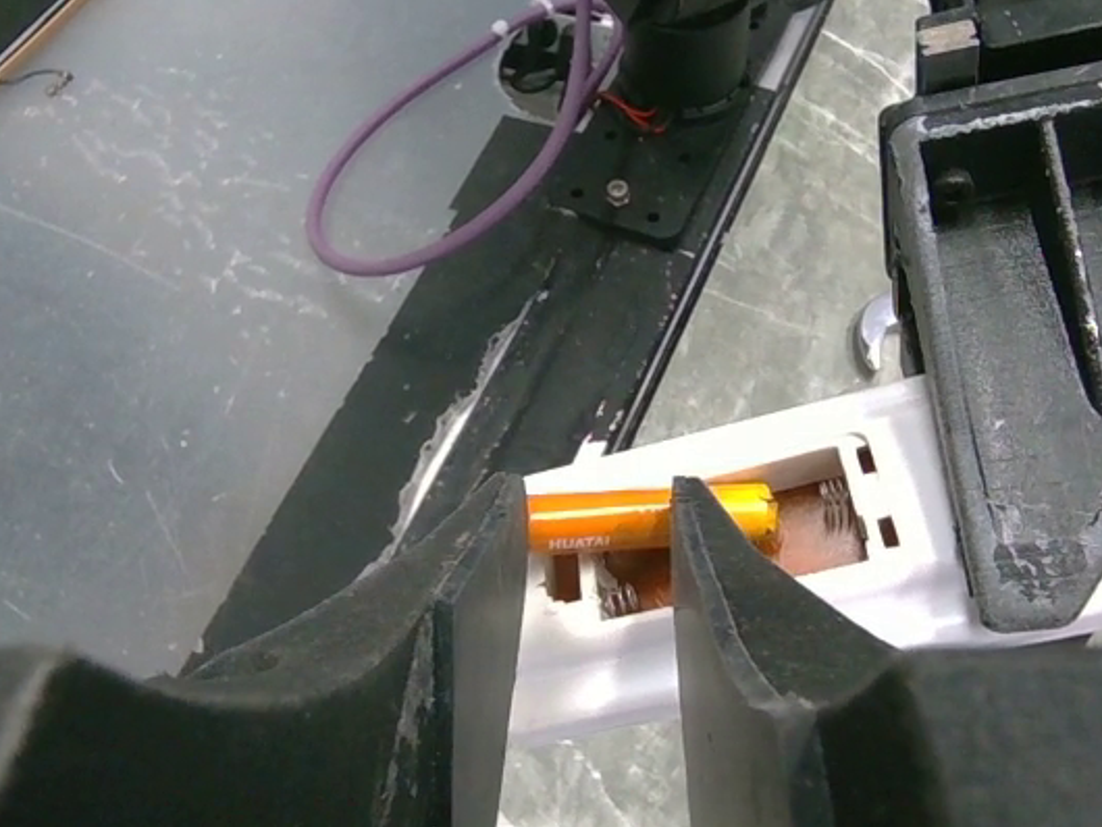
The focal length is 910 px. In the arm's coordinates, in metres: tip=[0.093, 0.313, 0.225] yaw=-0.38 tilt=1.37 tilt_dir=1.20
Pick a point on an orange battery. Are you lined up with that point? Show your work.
Orange battery: pixel (597, 520)
Spot straight below the gripper: (596, 509)
Offset right in the picture ≈ 0.000 m
Offset up in the picture ≈ -0.002 m
Picture right, in the arm's axes = (cos(yaw), sin(yaw)) = (cos(-0.38), sin(-0.38)) = (0.929, -0.371)
Picture up, in the arm's axes = (-sin(yaw), cos(yaw)) = (0.371, 0.929)
Move = offset right × picture right + offset up × picture up = 0.000 × (0.929, -0.371) + (-0.002) × (0.371, 0.929) = (-0.001, -0.002) m
Target = tip + move = (0.093, 0.313) + (-0.001, -0.002) = (0.092, 0.311) m
Distance to move = √((-0.001)² + (-0.002)²) = 0.002 m
Lined up (within 0.02 m)? 0.002 < 0.02, so yes
